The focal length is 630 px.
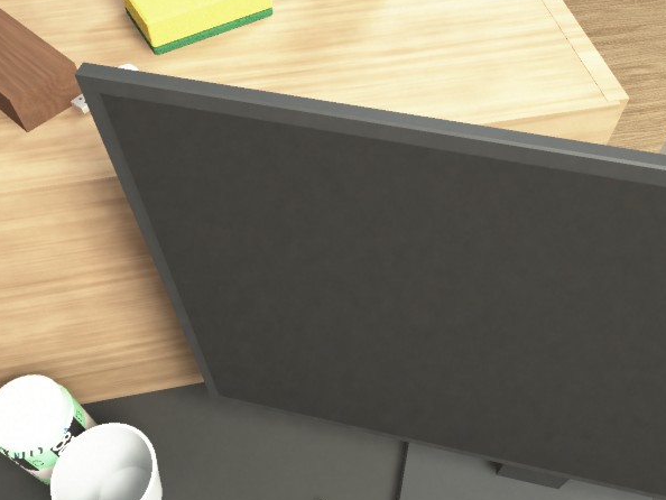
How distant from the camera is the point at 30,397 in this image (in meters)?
0.508

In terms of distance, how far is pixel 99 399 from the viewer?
61.8 cm

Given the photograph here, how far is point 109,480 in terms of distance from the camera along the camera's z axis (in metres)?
0.574

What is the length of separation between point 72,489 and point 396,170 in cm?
42.5

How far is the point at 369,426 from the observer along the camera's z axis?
51.4 centimetres

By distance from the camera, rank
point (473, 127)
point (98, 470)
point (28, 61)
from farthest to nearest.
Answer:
point (98, 470)
point (28, 61)
point (473, 127)

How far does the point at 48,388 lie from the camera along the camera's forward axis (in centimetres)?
51.2

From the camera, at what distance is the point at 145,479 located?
574 millimetres

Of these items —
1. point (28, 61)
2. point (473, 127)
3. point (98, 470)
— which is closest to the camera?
point (473, 127)

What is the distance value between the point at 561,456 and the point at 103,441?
1.218 feet

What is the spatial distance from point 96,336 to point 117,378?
8.1cm

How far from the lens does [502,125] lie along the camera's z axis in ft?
1.343

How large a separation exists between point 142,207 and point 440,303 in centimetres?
16.4

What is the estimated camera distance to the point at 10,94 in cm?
38.2

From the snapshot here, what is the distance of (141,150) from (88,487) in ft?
1.247

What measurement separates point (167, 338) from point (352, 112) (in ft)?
1.183

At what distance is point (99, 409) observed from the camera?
61.6cm

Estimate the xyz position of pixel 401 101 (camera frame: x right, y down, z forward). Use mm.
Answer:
(45, -98, 417)

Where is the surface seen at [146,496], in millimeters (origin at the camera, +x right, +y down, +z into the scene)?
(-146, 192, 497)

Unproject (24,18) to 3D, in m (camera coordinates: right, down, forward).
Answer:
(-0.229, -0.171, 0.470)

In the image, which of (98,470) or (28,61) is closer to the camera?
(28,61)

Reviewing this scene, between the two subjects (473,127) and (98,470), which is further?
(98,470)
